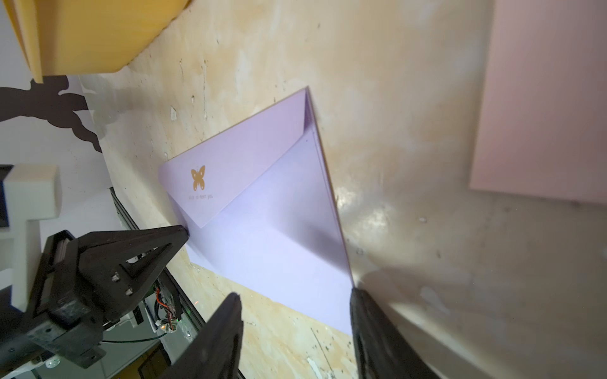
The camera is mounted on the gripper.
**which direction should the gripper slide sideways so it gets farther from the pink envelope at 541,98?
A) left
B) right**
A) left

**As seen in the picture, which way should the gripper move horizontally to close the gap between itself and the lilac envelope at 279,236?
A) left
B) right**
A) left

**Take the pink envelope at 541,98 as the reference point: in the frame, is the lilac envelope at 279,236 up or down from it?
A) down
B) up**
A) down

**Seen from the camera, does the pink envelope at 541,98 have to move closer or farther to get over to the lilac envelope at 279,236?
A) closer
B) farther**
B) farther

